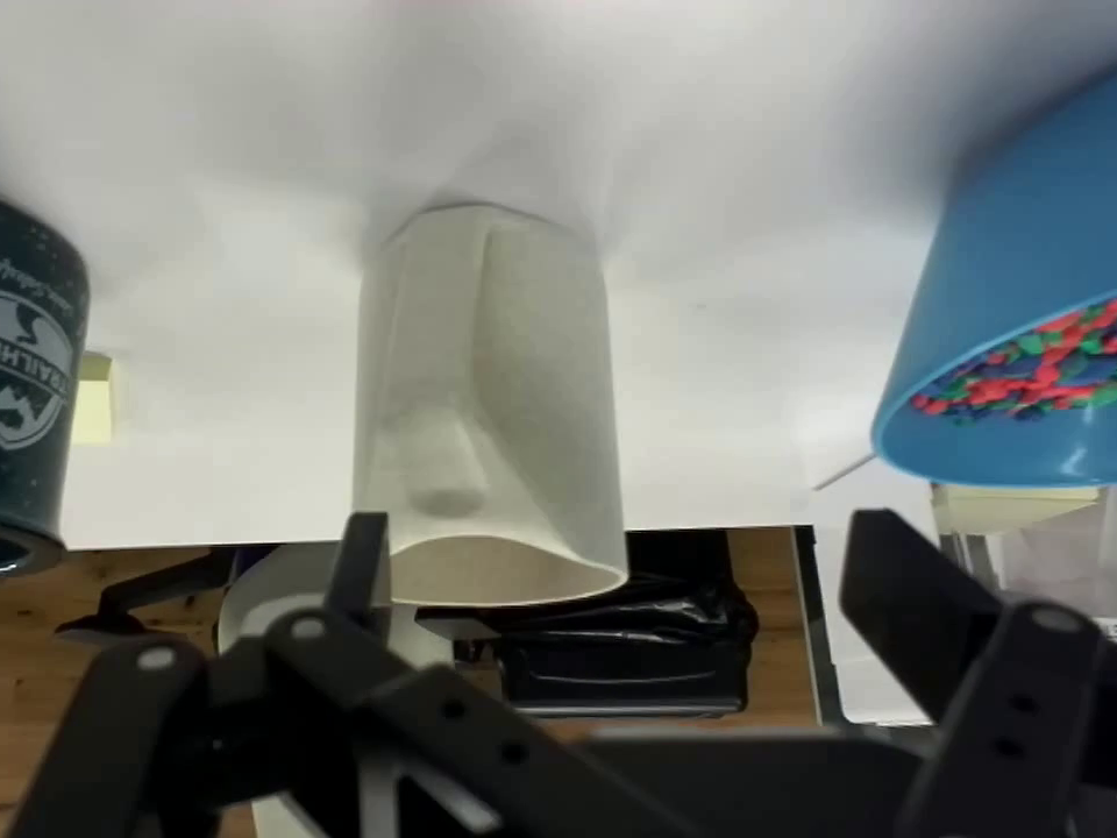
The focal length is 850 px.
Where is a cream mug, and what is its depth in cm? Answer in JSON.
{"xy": [512, 384], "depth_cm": 20.5}
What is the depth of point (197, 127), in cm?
21.2
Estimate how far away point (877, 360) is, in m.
0.350
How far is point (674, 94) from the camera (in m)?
0.204
